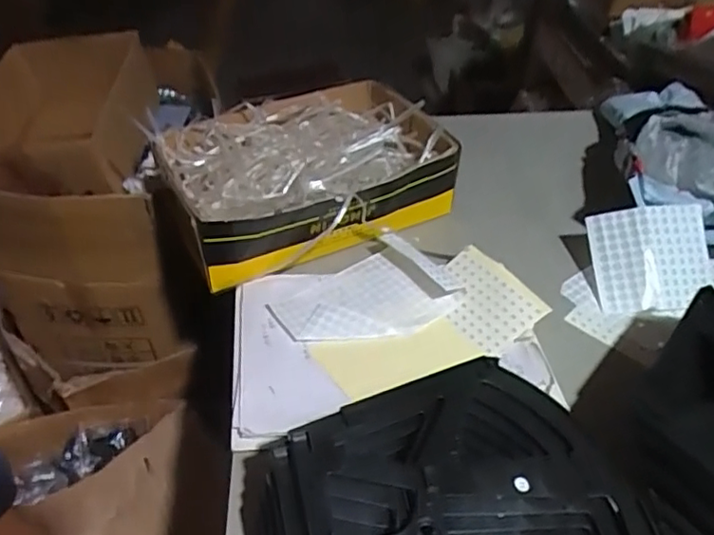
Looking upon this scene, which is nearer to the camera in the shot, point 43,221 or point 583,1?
point 43,221

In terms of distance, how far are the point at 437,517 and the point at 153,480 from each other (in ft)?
2.440

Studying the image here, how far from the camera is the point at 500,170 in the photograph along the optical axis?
819mm

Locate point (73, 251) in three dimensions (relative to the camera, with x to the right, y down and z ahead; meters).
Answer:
(-0.422, -0.024, 0.858)

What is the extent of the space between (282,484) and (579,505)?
226 millimetres

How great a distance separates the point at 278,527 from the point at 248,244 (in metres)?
0.328

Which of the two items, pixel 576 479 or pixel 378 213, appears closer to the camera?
pixel 576 479

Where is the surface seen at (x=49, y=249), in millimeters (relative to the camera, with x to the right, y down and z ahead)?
(-463, -27, 865)

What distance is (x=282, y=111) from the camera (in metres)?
0.817

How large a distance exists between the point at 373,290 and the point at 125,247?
14.96 inches

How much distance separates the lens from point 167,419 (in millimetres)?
1075

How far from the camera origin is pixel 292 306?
671 millimetres

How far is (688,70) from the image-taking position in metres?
1.072

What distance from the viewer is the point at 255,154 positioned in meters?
0.774

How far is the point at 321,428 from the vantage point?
18.74 inches

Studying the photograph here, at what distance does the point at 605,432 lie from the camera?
1.672ft

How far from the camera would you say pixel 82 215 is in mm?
811

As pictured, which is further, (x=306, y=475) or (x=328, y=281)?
(x=328, y=281)

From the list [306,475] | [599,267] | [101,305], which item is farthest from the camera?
[101,305]

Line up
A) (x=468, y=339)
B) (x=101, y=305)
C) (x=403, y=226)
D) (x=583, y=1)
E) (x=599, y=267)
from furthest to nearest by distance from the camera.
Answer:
1. (x=583, y=1)
2. (x=101, y=305)
3. (x=403, y=226)
4. (x=599, y=267)
5. (x=468, y=339)

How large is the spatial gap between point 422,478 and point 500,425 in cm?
9.4

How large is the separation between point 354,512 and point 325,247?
14.08 inches

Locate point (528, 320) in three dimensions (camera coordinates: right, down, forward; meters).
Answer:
(0.183, 0.056, 0.655)
